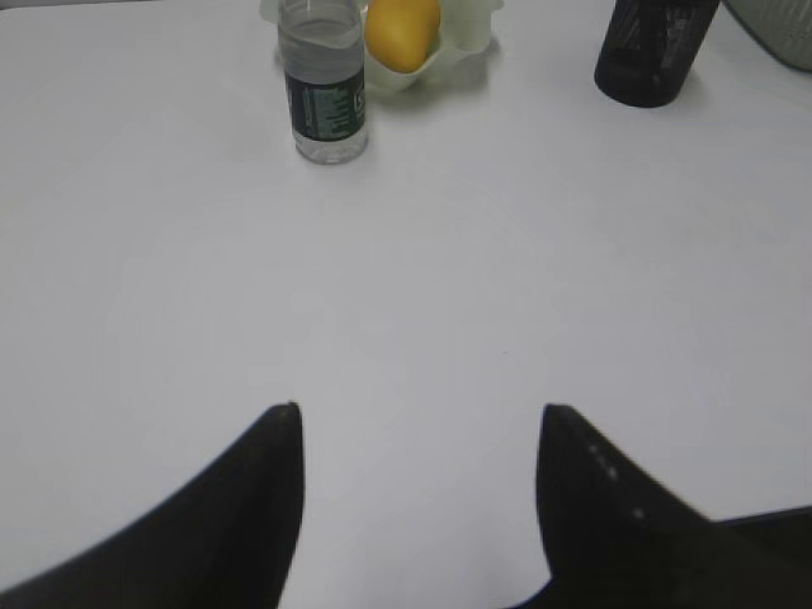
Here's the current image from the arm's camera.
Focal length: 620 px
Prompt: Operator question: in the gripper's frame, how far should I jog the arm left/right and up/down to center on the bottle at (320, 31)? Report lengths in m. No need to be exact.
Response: Move 0.06 meters to the left and 0.08 meters up.

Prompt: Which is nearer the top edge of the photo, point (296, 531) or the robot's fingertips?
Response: The robot's fingertips are nearer the top of the photo than point (296, 531).

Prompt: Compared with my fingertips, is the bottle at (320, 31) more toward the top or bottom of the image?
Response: The bottle at (320, 31) is closer to the top edge than the fingertips.

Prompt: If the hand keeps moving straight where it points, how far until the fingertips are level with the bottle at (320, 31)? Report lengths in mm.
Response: The bottle at (320, 31): 342 millimeters.

